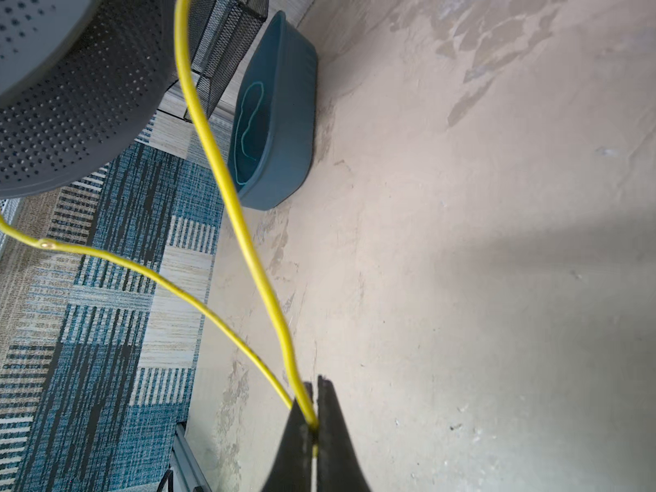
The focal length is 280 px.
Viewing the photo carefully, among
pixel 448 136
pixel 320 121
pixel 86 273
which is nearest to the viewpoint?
pixel 448 136

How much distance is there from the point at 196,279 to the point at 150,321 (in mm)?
128

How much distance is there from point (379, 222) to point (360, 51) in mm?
199

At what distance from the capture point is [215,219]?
711 mm

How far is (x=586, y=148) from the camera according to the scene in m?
0.136

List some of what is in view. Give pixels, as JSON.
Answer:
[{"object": "cable", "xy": [240, 226]}]

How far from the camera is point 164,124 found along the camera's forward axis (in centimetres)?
66.5

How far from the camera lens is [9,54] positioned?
9.8 centimetres

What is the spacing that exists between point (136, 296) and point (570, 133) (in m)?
0.715

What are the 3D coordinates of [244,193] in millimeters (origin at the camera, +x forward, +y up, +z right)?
(340, 61, -104)

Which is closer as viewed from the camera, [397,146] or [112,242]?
[397,146]

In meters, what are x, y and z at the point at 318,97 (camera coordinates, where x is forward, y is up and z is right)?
(0.366, 0.185, -0.014)

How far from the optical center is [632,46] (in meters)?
0.130

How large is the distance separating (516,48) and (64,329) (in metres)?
0.756

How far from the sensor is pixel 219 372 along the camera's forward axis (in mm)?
457

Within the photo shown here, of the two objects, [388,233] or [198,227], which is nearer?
[388,233]

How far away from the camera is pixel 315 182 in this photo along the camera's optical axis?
0.327 m

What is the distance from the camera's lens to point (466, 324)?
162 mm
